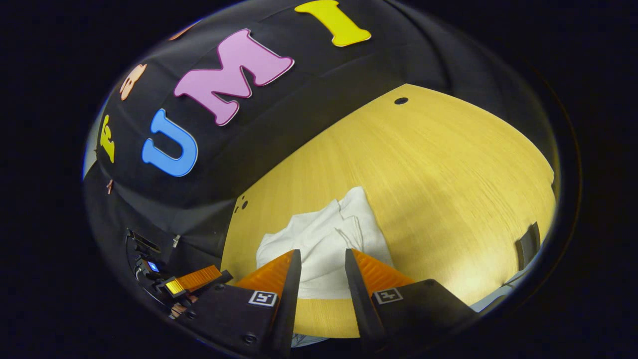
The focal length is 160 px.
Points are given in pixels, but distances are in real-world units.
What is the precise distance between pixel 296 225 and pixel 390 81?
0.691 m

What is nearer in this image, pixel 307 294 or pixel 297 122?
pixel 307 294

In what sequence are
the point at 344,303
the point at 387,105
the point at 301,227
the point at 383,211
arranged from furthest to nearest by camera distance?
1. the point at 387,105
2. the point at 301,227
3. the point at 383,211
4. the point at 344,303

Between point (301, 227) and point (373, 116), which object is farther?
point (373, 116)

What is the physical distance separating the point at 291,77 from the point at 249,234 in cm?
64.7

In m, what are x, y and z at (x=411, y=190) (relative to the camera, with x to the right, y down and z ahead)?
(0.163, 0.014, 0.252)

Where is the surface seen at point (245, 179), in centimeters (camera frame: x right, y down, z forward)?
(-35.1, -2.4, 69.9)

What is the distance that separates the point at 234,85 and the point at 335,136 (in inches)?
16.05

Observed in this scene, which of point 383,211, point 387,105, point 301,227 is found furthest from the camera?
point 387,105

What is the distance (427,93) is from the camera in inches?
14.45

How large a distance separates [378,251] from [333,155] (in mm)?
359

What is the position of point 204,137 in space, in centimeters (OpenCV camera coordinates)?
(-42.4, -19.2, 44.7)

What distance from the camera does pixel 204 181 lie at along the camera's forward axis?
60.0 cm

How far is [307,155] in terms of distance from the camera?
59.7 centimetres

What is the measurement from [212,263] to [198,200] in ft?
1.697

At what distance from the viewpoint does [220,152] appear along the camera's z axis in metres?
0.528

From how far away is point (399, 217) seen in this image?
0.238m

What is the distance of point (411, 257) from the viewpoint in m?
0.182

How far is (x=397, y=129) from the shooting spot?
0.370 meters

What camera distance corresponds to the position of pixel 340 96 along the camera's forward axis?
0.504 metres

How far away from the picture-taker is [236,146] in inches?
21.26

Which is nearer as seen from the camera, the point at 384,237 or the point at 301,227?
the point at 384,237

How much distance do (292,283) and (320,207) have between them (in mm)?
300
